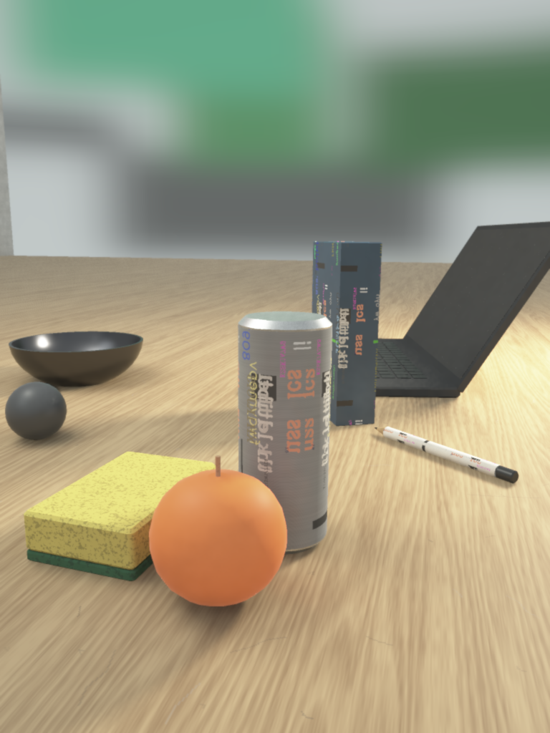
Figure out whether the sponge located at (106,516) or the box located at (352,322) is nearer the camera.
the sponge
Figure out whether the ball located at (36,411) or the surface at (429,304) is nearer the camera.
the ball located at (36,411)
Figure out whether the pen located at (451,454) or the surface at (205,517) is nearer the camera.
the surface at (205,517)
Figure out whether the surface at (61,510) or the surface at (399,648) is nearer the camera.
the surface at (399,648)
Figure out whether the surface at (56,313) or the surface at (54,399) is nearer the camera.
the surface at (54,399)
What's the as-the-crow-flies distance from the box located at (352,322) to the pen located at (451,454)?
approx. 154 millimeters
